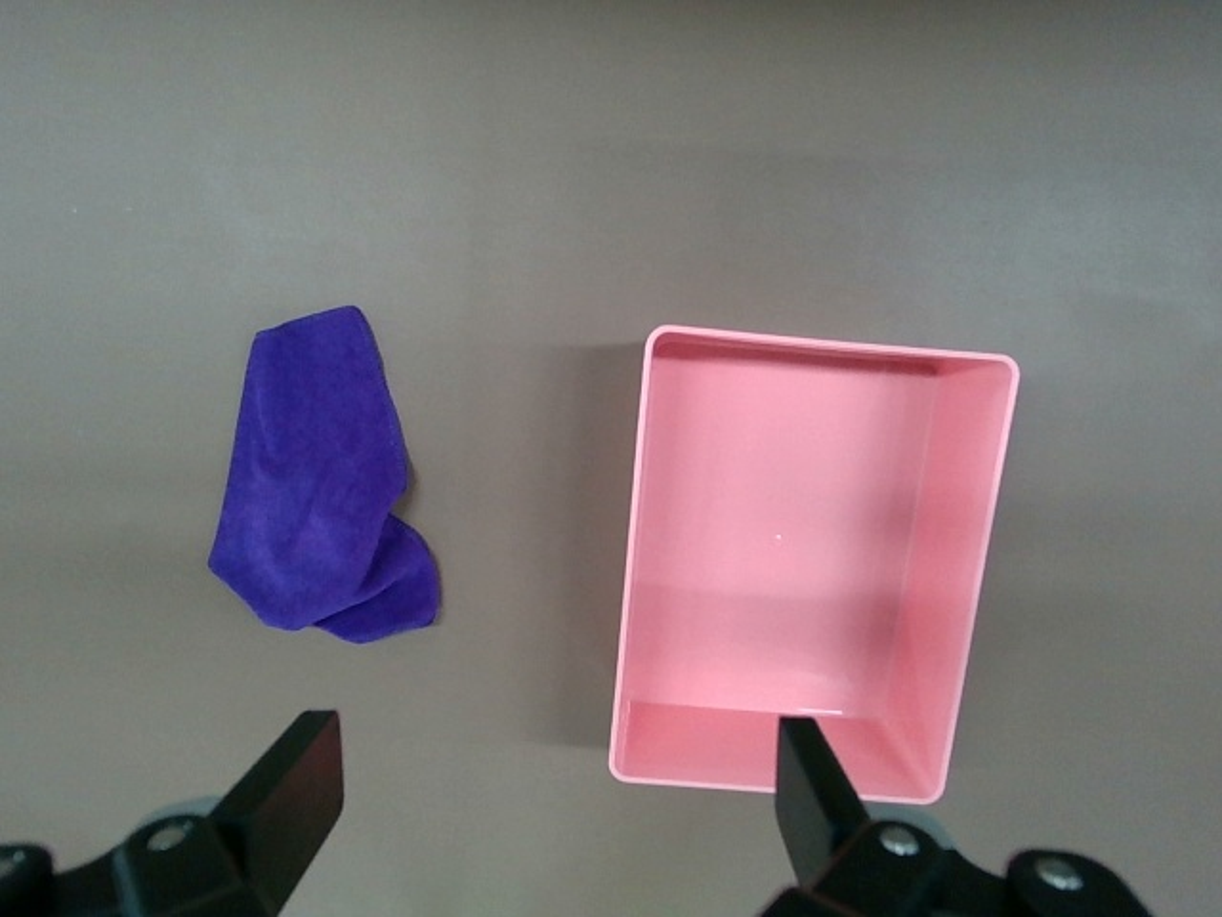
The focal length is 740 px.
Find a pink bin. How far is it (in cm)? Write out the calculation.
Position in the image: (816, 482)
Endpoints: (628, 551), (980, 583)
Apparent size = √((980 − 628)² + (583 − 551)²) = 353 px
True size ≈ 25.6 cm
Depth = focal length × true size ÷ apparent size = 740 × 25.6 ÷ 353 = 53.7 cm
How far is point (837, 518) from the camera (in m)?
0.582
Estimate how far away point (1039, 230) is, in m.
0.548
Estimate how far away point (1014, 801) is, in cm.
62.5
